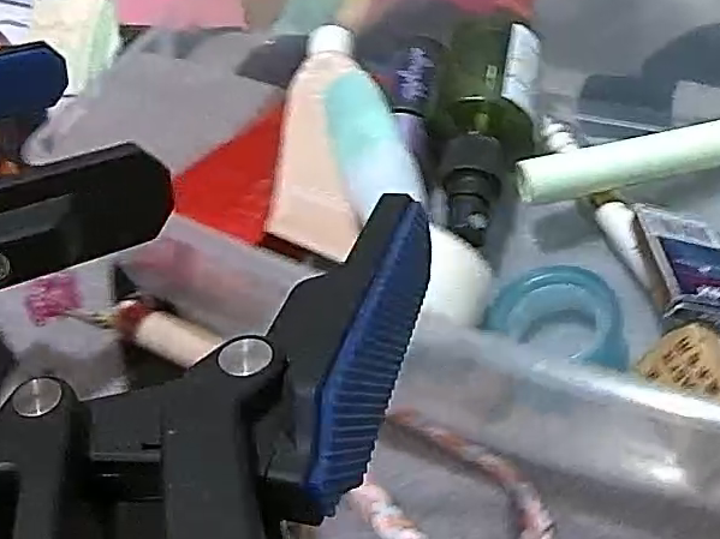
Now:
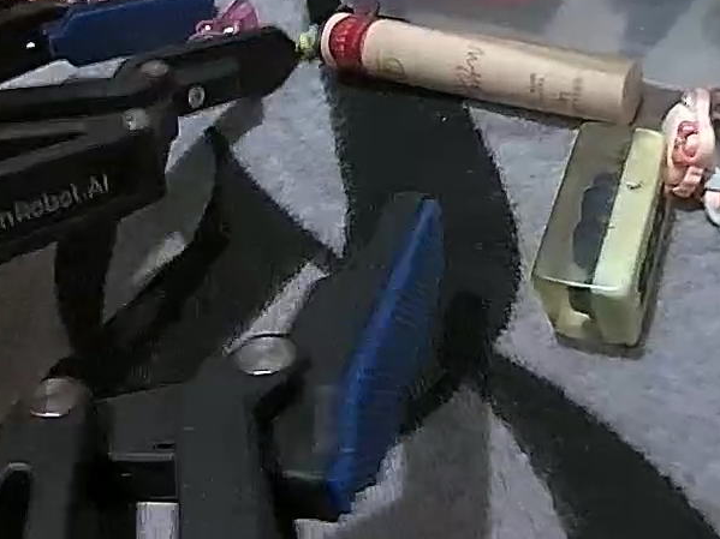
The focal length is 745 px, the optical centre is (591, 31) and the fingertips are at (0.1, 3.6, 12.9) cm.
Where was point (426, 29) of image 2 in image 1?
[186, 323]
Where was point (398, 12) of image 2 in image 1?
[169, 303]
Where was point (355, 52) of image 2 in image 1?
[133, 331]
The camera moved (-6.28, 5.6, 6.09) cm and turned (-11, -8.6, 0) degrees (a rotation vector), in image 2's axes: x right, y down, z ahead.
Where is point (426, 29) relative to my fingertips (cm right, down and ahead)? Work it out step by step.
Match in image 1: (186, 323)
Lens distortion: too large to triangulate
Depth ≈ 17.7 cm
Right of the camera = (x − centre x) × depth / focal length = (426 − 591) × 17.7 / 745 = -3.9 cm
Down from the camera = (y − centre y) × depth / focal length = (29 − 31) × 17.7 / 745 = 0.0 cm
Offset = (right, down, depth) − fingertips = (-3.9, 0.0, 17.7) − (0.1, 3.6, 12.9) = (-4.0, -3.6, 4.8) cm
Is that point where the fingertips would close? no
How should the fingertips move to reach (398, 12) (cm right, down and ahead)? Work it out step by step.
Match in image 1: (169, 303)
Lens distortion: too large to triangulate
Depth ≈ 19.8 cm
Right of the camera ≈ -5.3 cm
Down from the camera ≈ -0.5 cm
Offset = (right, down, depth) − fingertips = (-5.3, -0.5, 19.8) − (0.1, 3.6, 12.9) = (-5.4, -4.1, 6.9) cm
Is that point where the fingertips would close? no
